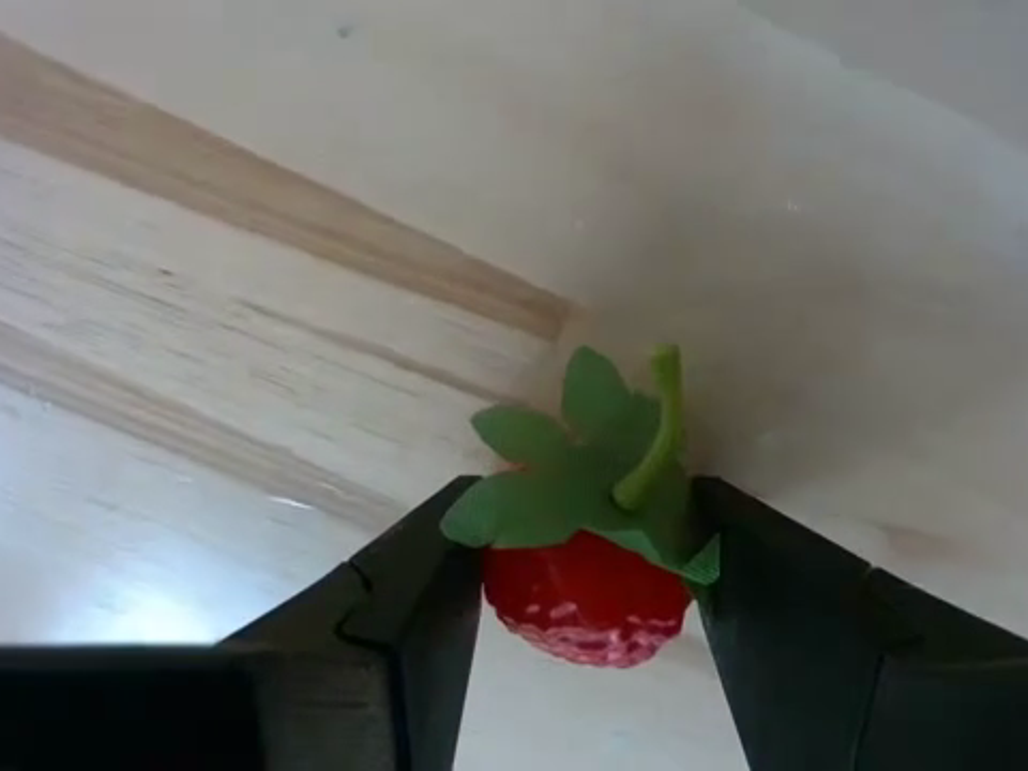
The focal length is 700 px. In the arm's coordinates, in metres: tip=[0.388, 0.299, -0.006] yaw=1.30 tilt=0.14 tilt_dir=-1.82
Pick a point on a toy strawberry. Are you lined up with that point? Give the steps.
Toy strawberry: pixel (600, 553)
Going straight down, the gripper lands at: (600, 513)
Offset right in the image ≈ 0.001 m
Offset up in the image ≈ 0.002 m
Image right, in the arm's axes = (cos(yaw), sin(yaw)) = (cos(1.30), sin(1.30)) = (0.267, 0.964)
Image up, in the arm's axes = (-sin(yaw), cos(yaw)) = (-0.964, 0.267)
Move = offset right × image right + offset up × image up = 0.001 × (0.267, 0.964) + 0.002 × (-0.964, 0.267) = (-0.002, 0.001) m
New position = tip + move = (0.388, 0.299) + (-0.002, 0.001) = (0.386, 0.300) m
Length of the move = √((-0.002)² + 0.001²) = 0.002 m
Lined up (within 0.02 m)? 0.002 < 0.02, so yes
